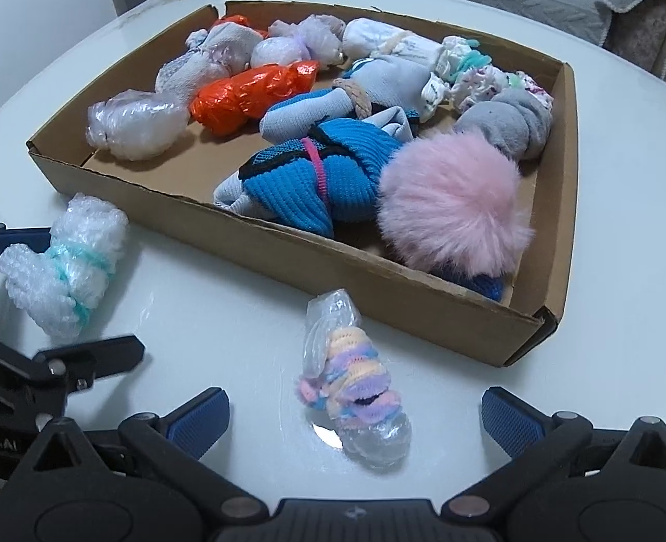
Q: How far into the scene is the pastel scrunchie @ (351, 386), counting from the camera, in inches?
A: Roughly 4.6 in.
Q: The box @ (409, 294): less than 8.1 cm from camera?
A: no
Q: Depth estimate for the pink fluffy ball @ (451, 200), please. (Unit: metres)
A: I'd estimate 0.134 m.
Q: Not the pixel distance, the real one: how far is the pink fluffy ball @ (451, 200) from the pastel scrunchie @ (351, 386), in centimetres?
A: roughly 7.4 cm
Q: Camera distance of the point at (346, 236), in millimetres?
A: Looks like 182 mm.
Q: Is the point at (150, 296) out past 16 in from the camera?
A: no
